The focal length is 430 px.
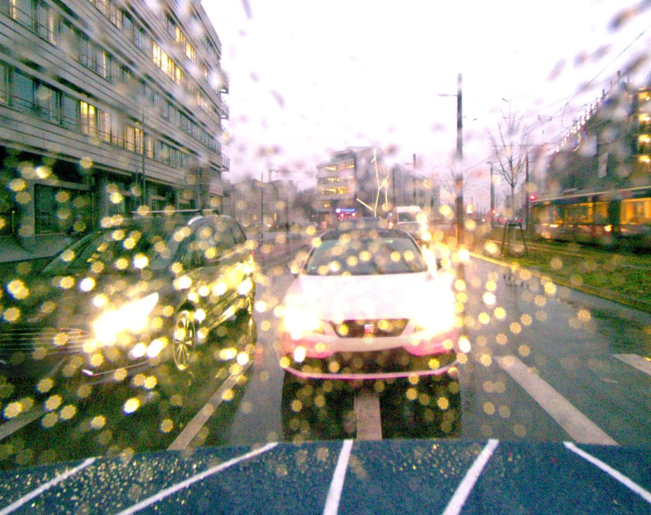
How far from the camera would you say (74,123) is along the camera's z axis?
66.2 feet

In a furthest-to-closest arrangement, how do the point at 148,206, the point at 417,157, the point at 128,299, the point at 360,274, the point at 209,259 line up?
the point at 417,157 → the point at 148,206 → the point at 360,274 → the point at 209,259 → the point at 128,299

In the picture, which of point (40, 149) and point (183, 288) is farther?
point (40, 149)

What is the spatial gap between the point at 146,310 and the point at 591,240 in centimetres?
2477

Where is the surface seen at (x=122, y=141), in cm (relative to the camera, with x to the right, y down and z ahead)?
(-1214, -702, 2617)

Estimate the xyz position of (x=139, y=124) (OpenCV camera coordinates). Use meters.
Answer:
(-11.42, -8.27, 26.82)

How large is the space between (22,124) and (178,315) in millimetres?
16109

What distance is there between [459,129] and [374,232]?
13342 mm

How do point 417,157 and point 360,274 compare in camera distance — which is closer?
point 360,274

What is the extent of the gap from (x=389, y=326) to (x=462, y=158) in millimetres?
21682

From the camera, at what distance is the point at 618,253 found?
20284mm

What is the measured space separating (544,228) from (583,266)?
1697cm

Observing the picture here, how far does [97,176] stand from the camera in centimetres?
2322

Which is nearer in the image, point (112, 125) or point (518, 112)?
point (518, 112)

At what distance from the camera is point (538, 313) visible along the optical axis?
7.30m

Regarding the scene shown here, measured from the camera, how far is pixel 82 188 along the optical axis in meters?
22.3

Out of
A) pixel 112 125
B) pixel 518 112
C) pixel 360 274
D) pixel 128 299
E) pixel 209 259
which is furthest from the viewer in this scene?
pixel 112 125

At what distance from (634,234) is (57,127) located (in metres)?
25.7

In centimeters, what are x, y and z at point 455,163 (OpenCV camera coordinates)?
(844, -605, 2691)

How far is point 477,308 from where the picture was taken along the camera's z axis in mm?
7798

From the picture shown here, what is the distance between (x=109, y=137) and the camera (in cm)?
2317

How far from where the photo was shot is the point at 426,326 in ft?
12.5

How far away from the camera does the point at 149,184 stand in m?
29.3
